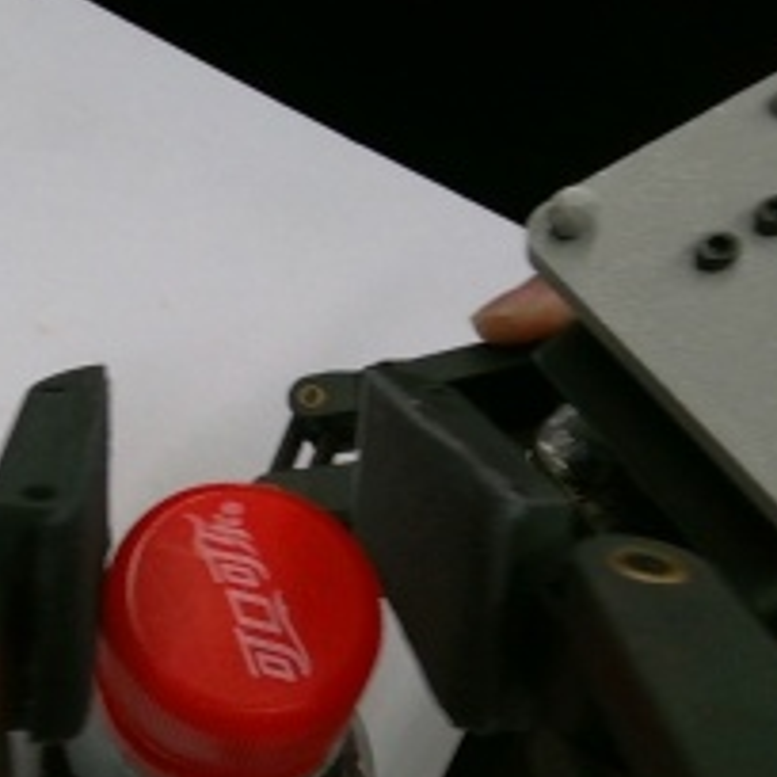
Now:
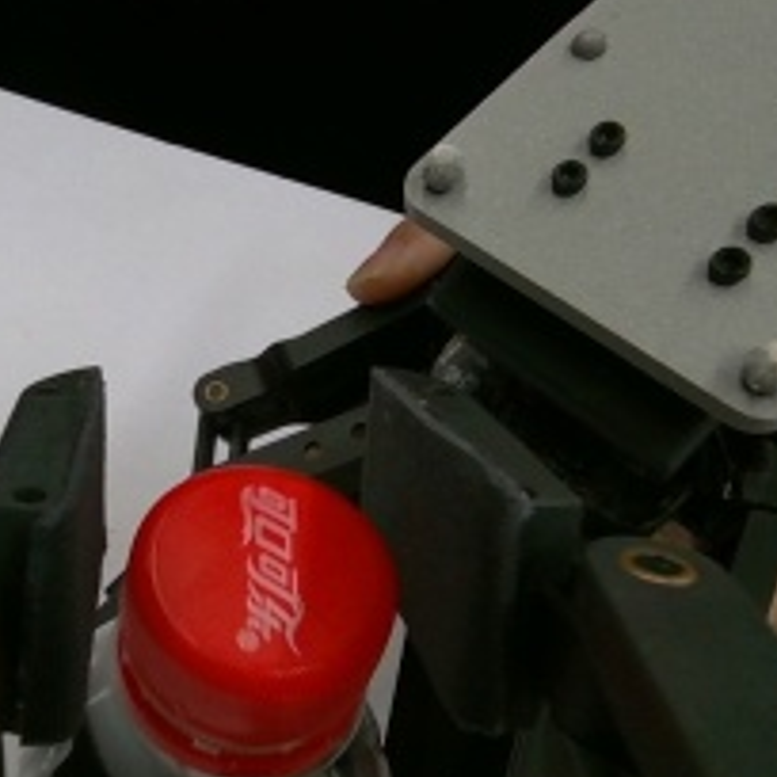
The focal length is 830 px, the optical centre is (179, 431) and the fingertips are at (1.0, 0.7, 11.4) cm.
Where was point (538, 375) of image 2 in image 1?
[638, 466]
